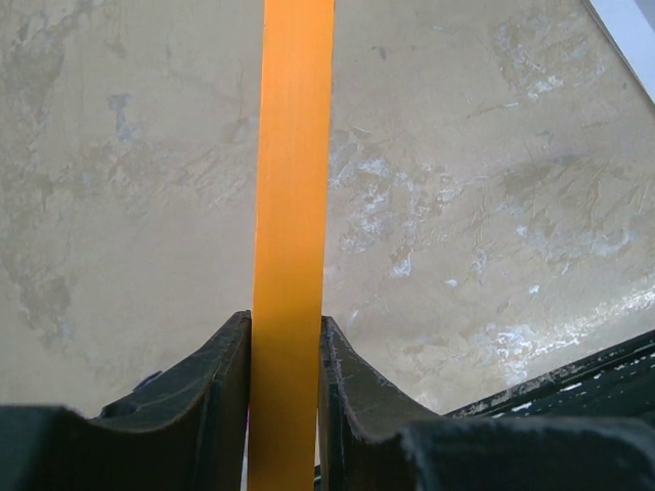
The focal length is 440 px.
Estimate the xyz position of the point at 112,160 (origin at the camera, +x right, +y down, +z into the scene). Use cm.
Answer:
(-24.9, -9.9, 49.6)

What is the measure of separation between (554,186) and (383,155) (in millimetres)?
153

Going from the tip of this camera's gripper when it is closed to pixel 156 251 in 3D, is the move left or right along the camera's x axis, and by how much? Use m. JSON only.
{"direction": "left", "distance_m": 0.179}

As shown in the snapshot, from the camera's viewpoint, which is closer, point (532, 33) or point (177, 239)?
point (532, 33)

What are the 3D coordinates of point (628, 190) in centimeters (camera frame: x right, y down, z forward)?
(25.4, -4.6, 37.9)

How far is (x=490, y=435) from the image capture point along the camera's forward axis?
0.108 ft

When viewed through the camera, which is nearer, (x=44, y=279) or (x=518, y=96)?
(x=518, y=96)

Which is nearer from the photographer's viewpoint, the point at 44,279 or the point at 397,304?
the point at 397,304

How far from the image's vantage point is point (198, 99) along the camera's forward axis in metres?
0.47

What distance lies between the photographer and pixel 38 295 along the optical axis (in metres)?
0.53

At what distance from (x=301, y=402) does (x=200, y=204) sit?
1.265 ft

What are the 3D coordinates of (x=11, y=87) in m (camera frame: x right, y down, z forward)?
(-0.394, -0.197, 0.528)

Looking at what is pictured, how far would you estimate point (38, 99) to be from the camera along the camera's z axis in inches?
20.44

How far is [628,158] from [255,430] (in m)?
0.40

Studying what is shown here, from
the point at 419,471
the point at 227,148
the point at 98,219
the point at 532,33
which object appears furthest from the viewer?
the point at 98,219

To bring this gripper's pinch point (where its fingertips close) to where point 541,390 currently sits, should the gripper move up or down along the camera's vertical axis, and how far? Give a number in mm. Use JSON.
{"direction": "down", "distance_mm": 105}

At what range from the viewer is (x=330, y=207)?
450 millimetres

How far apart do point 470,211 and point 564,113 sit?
0.11 metres

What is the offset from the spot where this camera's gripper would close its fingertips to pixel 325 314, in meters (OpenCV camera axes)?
(0.012, 0.044, 0.294)

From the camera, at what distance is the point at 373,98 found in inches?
16.78

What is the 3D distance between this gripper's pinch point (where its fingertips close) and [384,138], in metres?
0.31

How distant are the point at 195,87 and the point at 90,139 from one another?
14.7 centimetres

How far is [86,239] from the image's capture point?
507 mm

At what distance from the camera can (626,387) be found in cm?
38.5

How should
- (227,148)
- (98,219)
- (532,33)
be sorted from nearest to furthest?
(532,33)
(227,148)
(98,219)

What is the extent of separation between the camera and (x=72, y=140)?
0.51 metres

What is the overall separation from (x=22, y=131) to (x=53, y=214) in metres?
0.11
